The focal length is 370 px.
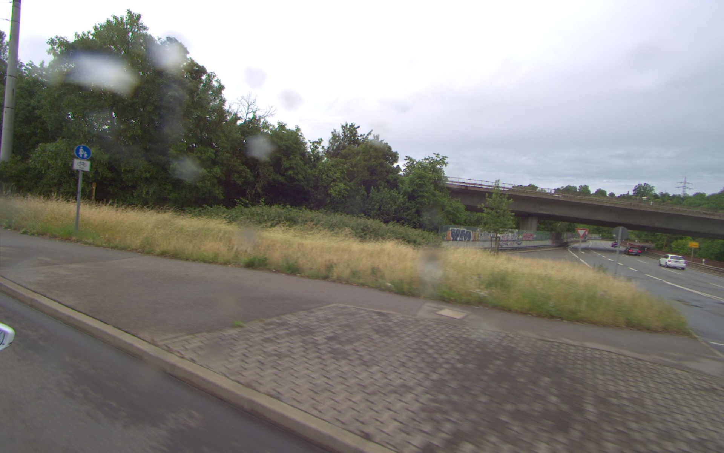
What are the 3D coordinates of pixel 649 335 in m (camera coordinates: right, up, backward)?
(6.36, -2.11, -8.29)

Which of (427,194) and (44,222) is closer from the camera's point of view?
(44,222)

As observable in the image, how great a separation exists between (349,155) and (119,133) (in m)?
22.2

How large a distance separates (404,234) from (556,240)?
6344cm

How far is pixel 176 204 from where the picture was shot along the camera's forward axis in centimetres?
2425

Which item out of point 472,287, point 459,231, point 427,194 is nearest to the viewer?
point 472,287

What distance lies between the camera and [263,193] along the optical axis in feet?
95.7

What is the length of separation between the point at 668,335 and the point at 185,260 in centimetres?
1174

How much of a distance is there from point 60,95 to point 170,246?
60.2ft

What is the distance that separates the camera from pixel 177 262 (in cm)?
926

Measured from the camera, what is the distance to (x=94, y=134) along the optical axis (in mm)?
21654

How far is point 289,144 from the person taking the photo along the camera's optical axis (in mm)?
27673

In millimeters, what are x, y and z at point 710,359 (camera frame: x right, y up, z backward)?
(6205, -2110, -6650)

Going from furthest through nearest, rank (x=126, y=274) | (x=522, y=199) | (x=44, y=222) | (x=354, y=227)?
(x=522, y=199), (x=354, y=227), (x=44, y=222), (x=126, y=274)

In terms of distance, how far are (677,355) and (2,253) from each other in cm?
1306

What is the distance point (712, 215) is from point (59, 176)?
9334 cm

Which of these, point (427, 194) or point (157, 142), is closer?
point (157, 142)

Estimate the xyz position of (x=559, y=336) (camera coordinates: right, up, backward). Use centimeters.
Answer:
(360, -176, -685)

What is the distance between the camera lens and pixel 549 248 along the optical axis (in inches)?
2382

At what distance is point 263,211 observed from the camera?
858 inches

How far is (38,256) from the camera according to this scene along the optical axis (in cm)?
739

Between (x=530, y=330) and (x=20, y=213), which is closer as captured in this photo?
(x=530, y=330)

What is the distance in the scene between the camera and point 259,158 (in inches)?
1054
